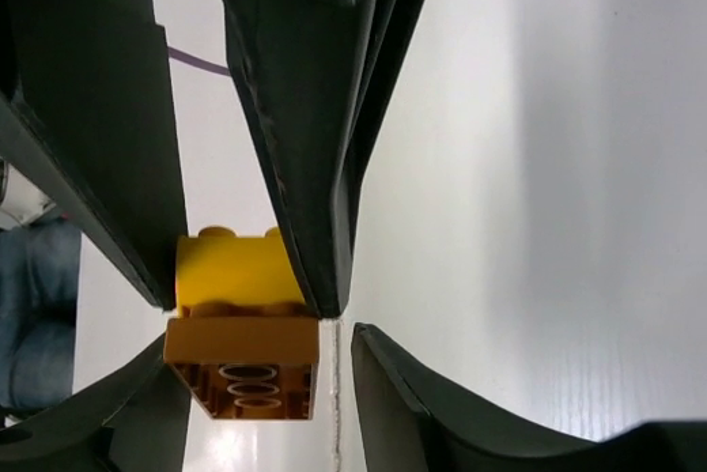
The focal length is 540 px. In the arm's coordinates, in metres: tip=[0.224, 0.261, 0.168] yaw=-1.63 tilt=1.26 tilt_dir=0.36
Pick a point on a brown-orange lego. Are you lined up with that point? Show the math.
Brown-orange lego: at (242, 366)
Where the gripper would land if lowered vertically: (572, 347)
Offset right in the image ≈ 0.017 m, ignoring height (the point only appears left of the landing spot because of the viewpoint)
Offset up in the image ≈ -0.007 m
Image right, in the arm's axes = (cos(yaw), sin(yaw)) = (cos(-1.63), sin(-1.63)) = (-0.059, -0.998)
Image up, in the arm's axes = (-sin(yaw), cos(yaw)) = (0.998, -0.059)
Move = offset right · image right + offset up · image up = 0.017 · (-0.059, -0.998) + (-0.007) · (0.998, -0.059) = (-0.008, -0.017) m
New position = tip + move = (0.224, 0.261) + (-0.008, -0.017) = (0.216, 0.244) m
Length of the move = √((-0.008)² + (-0.017)²) = 0.019 m
Lined up (within 0.02 m)? 0.019 < 0.02, so yes
